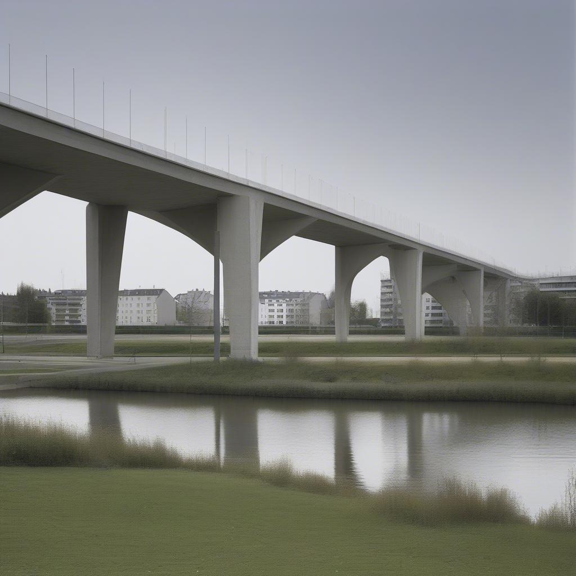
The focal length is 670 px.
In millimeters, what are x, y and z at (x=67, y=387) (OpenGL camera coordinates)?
(-9165, -4121, -27844)

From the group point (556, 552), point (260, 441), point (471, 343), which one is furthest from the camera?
point (471, 343)

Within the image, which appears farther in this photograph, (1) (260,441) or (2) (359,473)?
(1) (260,441)

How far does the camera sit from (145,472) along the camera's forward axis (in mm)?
11406

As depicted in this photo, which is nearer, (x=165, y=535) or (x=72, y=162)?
(x=165, y=535)

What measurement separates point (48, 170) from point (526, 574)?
85.8 feet

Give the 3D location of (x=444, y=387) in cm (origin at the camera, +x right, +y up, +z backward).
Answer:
(595, -378, -2556)

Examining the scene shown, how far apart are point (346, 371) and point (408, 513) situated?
21.1 metres

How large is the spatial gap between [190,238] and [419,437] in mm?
24030

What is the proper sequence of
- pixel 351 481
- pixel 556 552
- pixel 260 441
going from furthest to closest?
pixel 260 441 → pixel 351 481 → pixel 556 552

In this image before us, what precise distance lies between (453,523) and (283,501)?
2.41m

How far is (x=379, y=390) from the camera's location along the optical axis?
25719mm

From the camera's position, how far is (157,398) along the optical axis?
2612cm

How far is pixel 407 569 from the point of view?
653cm

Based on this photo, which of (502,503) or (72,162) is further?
(72,162)

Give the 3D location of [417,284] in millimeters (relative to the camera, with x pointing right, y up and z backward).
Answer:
(11055, 312, -57188)

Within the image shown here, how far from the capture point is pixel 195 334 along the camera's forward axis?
262 ft

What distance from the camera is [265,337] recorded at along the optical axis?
6938 centimetres

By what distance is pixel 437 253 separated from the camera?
6219cm

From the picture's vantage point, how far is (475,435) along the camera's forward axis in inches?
700

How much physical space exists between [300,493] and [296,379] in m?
18.3

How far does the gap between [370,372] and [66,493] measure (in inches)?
850

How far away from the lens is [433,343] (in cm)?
4672
